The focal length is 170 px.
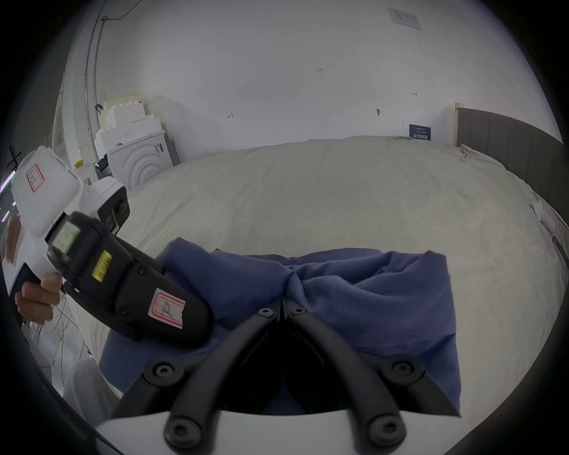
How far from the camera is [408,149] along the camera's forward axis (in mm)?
502

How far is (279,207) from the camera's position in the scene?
0.256 meters

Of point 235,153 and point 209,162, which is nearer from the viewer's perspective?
point 209,162

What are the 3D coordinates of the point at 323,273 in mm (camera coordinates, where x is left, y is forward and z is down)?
(-31, 130, 37)

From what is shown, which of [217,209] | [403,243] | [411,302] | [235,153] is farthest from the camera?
[235,153]

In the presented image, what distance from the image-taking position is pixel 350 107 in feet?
2.645

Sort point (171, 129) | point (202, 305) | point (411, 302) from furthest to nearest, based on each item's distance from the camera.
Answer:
point (171, 129) → point (202, 305) → point (411, 302)

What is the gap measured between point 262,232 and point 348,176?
0.226 meters

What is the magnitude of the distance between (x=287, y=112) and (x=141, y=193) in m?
0.946

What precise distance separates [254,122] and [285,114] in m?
0.219

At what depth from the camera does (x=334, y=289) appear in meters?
0.108

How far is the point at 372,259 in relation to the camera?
0.415 feet

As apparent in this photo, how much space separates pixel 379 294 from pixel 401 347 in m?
0.042

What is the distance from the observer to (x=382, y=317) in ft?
0.286

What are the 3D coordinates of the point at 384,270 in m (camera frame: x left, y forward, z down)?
(-0.081, 0.119, 0.034)

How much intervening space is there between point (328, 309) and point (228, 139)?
1.295 metres

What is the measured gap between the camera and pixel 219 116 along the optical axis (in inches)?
39.01

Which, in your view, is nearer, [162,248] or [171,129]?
[162,248]

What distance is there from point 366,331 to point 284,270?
72 mm

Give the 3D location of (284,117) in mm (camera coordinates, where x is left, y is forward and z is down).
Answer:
(1, 933, -706)

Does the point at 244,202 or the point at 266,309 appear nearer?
the point at 266,309

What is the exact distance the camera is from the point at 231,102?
0.915m

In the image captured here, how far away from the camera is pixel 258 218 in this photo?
240 millimetres
